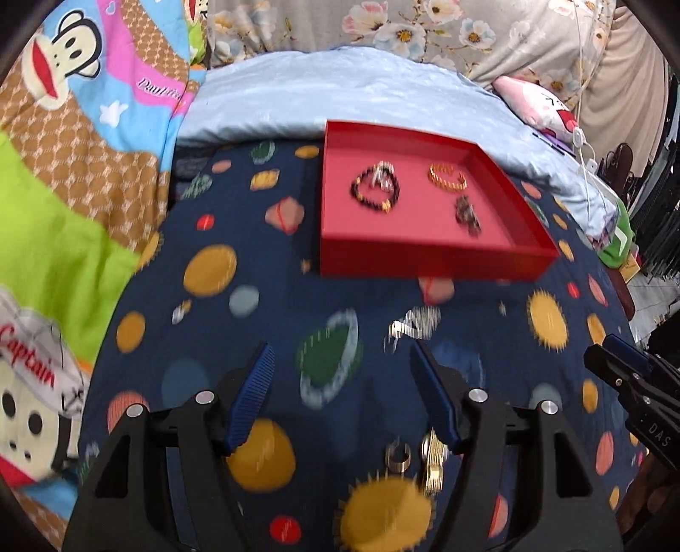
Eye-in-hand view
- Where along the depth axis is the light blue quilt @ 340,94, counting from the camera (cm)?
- 45.0 cm
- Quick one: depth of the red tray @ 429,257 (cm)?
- 19.7 cm
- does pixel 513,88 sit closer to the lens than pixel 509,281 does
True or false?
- False
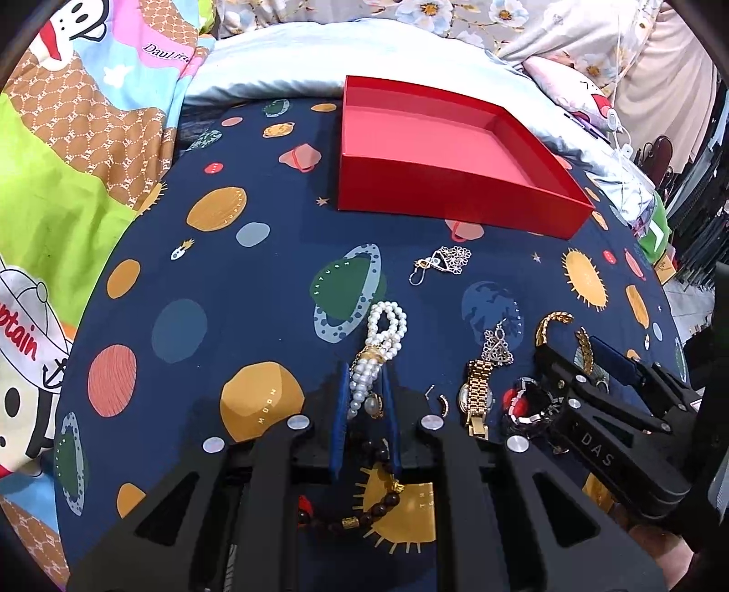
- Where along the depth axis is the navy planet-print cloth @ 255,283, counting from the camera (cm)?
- 16.4 cm
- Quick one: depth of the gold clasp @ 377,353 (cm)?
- 12.4 cm
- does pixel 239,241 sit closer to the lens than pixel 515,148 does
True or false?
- True
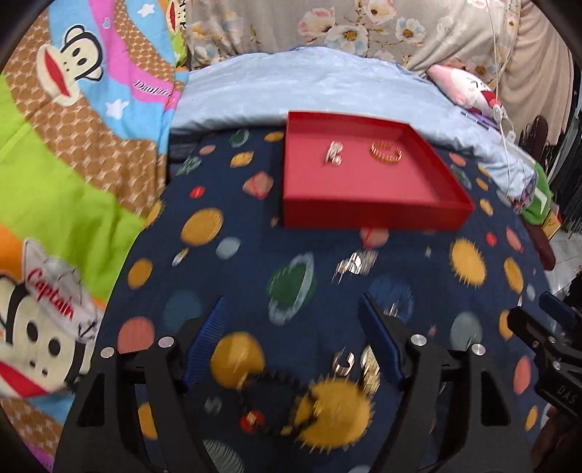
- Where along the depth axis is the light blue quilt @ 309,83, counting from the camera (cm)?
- 52.3 cm
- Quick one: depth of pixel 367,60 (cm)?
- 82.1 cm
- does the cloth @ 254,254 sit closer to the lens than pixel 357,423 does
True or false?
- False
